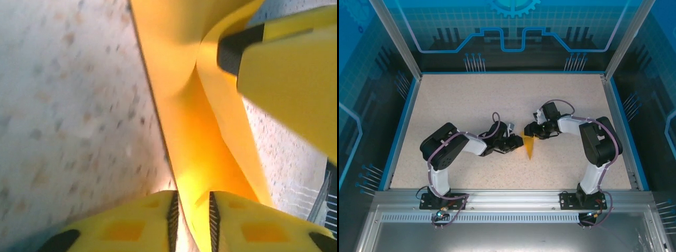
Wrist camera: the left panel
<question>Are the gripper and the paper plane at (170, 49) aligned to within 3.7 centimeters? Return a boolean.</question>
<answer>false</answer>
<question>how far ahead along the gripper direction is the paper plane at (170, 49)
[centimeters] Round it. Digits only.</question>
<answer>2</answer>
